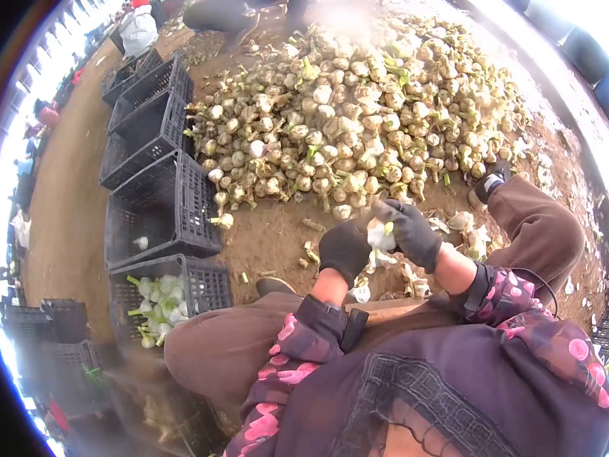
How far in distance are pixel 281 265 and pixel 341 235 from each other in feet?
1.246

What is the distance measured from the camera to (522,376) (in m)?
0.102

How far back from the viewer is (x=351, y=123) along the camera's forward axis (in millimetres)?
624

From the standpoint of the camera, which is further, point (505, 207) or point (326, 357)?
point (505, 207)

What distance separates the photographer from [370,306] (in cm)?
61.5

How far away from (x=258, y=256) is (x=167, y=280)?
0.363m

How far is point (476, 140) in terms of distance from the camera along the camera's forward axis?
1.849 feet

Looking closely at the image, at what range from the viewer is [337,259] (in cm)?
35.6

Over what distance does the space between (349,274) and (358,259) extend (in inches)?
1.12

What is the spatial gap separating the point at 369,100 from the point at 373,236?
1.613 ft

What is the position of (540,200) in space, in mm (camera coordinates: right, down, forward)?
(518, -72, 320)

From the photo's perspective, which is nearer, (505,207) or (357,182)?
(505,207)

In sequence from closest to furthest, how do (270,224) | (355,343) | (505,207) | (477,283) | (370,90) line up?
(477,283) → (355,343) → (505,207) → (370,90) → (270,224)

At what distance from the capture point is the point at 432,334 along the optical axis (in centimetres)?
19.1

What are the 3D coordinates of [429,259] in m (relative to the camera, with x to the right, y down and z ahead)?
(0.176, 0.043, 0.295)

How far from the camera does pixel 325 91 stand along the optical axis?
1.975 feet

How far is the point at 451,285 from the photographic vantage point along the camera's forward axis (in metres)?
0.289

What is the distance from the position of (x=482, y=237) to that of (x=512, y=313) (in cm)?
46.7

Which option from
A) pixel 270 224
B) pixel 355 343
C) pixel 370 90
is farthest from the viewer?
pixel 270 224

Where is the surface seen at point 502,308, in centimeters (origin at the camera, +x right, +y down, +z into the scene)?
(27.4, 11.3, 22.7)

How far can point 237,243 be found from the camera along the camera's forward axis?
0.764 metres

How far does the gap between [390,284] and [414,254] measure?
0.375m

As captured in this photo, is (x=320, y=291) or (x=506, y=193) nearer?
(x=320, y=291)
